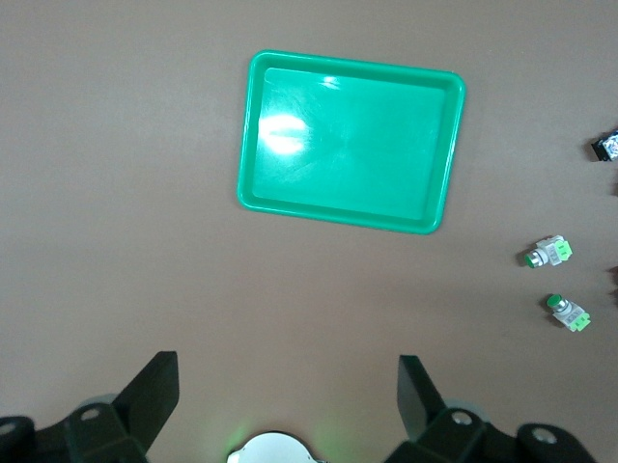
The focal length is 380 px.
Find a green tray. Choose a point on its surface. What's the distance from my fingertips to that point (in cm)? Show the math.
Where the fingertips would meet: at (288, 376), depth ≈ 16.4 cm
Green tray: at (349, 142), depth ≈ 61.6 cm
Ahead = object depth - fingertip depth = 61.6 - 16.4 = 45.2 cm
Right of the fingertips ≈ 7.1 cm
Down from the fingertips ≈ -21.6 cm
Straight-line distance = √(ahead² + right² + down²) = √(45.2² + 7.1² + (-21.6)²) = 50.6 cm
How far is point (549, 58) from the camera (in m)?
0.575
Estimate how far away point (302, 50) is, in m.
0.596
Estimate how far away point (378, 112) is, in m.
0.604
